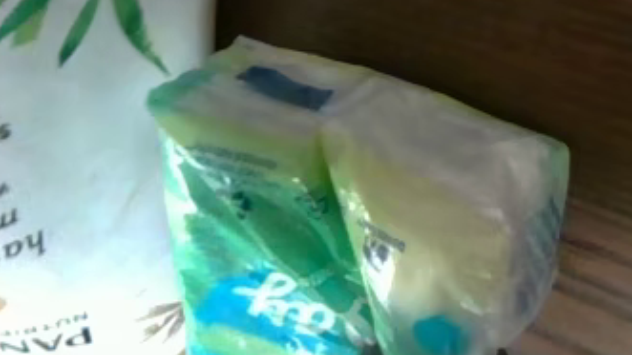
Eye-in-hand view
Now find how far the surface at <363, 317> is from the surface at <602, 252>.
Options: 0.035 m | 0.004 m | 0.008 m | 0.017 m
0.035 m

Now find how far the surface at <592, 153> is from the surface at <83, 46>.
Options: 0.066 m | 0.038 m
0.066 m

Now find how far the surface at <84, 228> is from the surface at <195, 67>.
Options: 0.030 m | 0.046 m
0.030 m

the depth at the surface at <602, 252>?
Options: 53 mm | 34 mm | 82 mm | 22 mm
82 mm

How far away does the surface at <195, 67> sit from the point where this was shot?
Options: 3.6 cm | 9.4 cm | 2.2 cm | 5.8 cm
9.4 cm

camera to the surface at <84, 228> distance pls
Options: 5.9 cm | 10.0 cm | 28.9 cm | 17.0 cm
10.0 cm

